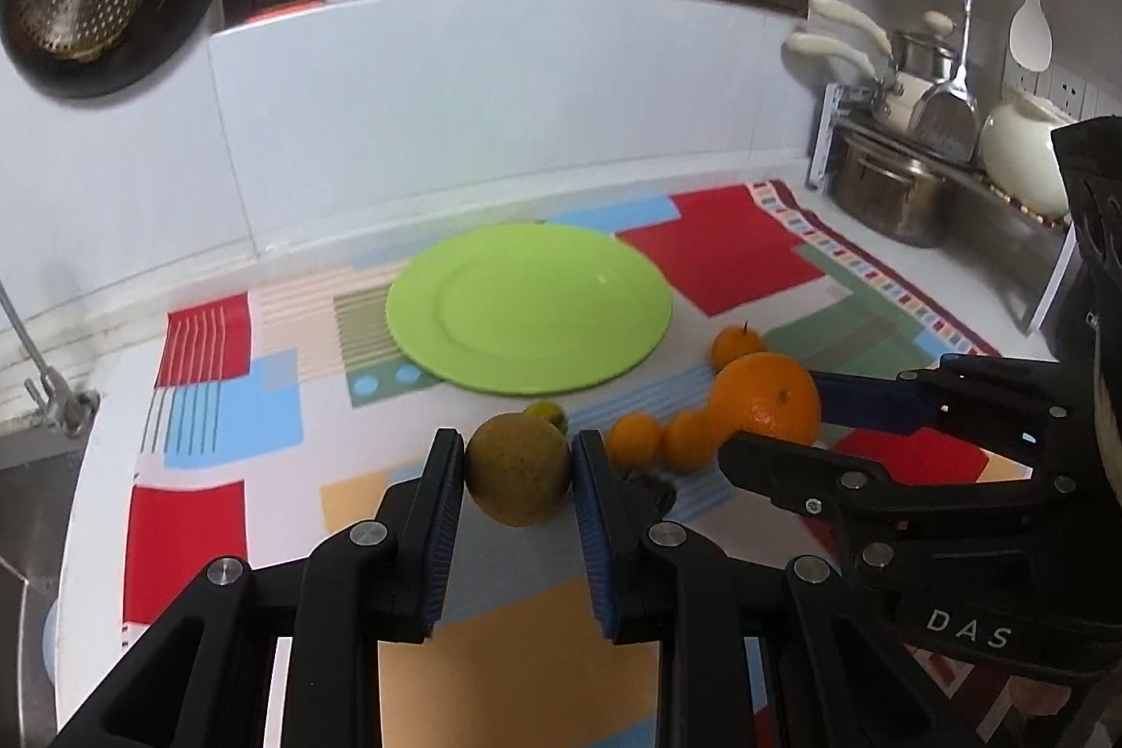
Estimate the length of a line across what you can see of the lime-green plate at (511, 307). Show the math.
Real size ≈ 21.4 cm
Opposite edges: (386, 308), (671, 308)
Size in the image = 671 − 386 = 285 px
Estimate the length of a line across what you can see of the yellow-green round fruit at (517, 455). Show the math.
Real size ≈ 2.8 cm
Opposite edges: (517, 412), (517, 526)
Size in the image = 526 − 412 = 114 px
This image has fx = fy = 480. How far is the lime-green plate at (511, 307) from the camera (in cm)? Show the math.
Depth = focal length × real size ÷ size in the image = 480 × 21.4 ÷ 285 = 36.0 cm
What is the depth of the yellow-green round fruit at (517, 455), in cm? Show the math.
Depth = focal length × real size ÷ size in the image = 480 × 2.8 ÷ 114 = 11.8 cm
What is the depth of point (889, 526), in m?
0.077
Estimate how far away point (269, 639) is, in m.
0.061
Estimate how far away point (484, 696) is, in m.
0.163
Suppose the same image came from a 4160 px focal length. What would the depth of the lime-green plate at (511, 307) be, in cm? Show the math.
Depth = focal length × real size ÷ size in the image = 4160 × 21.4 ÷ 285 = 312.4 cm
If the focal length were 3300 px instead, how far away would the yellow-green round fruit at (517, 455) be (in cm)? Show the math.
Depth = focal length × real size ÷ size in the image = 3300 × 2.8 ÷ 114 = 81.1 cm
